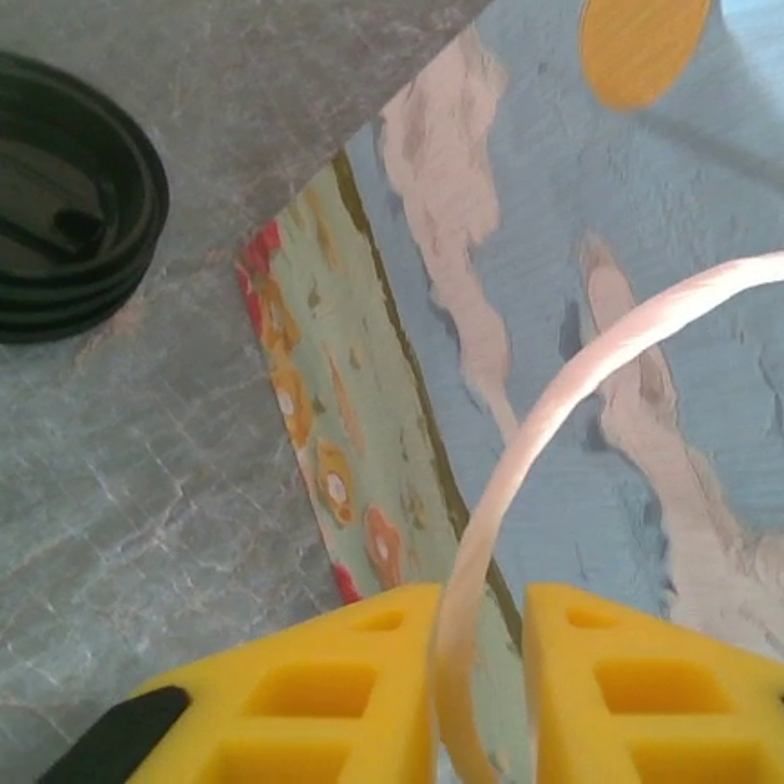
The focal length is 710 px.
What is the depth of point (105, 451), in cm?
27.6
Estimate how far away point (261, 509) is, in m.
0.30
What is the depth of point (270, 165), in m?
0.34
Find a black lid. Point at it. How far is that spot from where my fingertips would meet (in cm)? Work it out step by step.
Where the fingertips would meet: pixel (483, 614), depth ≈ 9.4 cm
Black lid: pixel (35, 185), depth ≈ 24.1 cm
Forward = object depth − fingertip depth = 24.1 − 9.4 = 14.7 cm
Right of the fingertips ≈ -15.1 cm
Down from the fingertips ≈ -9.1 cm
Straight-line distance = √(forward² + right² + down²) = √(14.7² + (-15.1)² + (-9.1)²) = 23.0 cm
